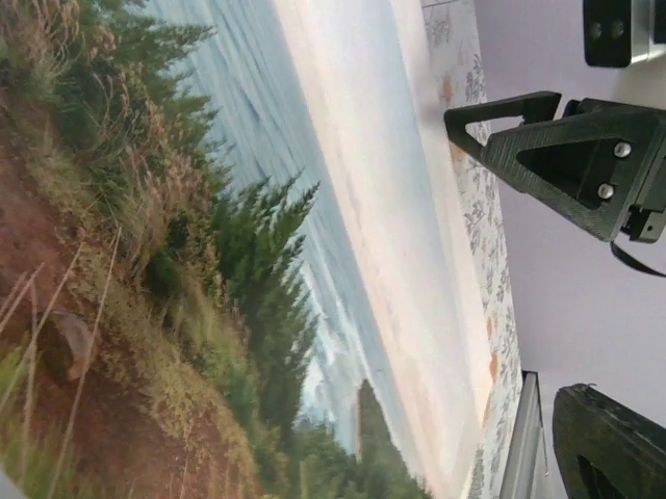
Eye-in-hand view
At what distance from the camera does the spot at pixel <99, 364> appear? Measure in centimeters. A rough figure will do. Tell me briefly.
That's 9 cm.
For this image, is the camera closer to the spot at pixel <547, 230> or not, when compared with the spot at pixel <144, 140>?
No.
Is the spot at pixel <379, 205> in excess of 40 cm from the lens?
No.
